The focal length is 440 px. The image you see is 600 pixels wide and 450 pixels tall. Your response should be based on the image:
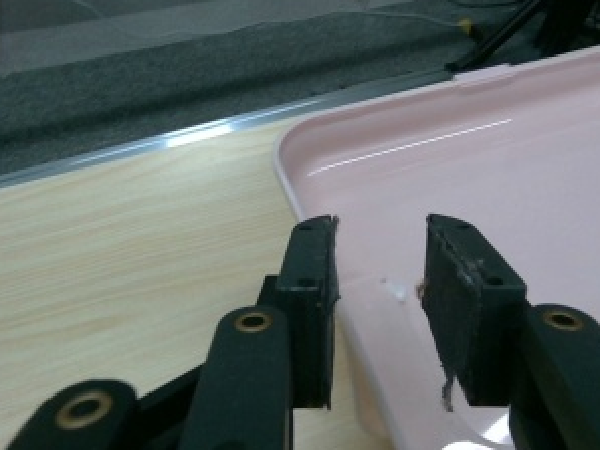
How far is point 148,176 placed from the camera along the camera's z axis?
0.294m

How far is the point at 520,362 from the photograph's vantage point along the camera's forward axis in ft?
0.225

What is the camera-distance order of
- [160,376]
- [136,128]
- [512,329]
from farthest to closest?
[136,128] → [160,376] → [512,329]

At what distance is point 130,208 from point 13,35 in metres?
1.464

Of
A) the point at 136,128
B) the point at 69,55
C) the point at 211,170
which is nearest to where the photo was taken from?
the point at 211,170

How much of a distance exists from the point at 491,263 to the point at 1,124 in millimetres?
1410

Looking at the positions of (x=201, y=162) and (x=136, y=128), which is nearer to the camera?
(x=201, y=162)

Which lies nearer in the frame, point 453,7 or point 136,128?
point 136,128

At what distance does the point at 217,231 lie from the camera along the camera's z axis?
27.0cm

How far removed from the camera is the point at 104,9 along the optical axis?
1474 millimetres

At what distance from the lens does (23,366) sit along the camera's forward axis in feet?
0.758

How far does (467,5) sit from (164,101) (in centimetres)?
104.8

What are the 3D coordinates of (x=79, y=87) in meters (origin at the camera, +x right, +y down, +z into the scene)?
(-0.605, -0.381, 1.275)

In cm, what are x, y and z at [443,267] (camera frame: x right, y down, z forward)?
(3.0, 0.9, 8.8)

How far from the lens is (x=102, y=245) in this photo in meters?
0.268

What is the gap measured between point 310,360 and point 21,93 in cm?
145.7

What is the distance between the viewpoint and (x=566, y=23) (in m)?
1.164

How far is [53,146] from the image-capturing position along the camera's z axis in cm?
116.4

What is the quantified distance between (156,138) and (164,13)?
548mm

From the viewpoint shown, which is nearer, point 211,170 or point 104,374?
point 104,374

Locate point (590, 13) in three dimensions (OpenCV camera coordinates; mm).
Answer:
(813, -594, 1134)

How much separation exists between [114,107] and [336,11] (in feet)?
2.525

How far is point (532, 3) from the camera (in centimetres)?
112.1
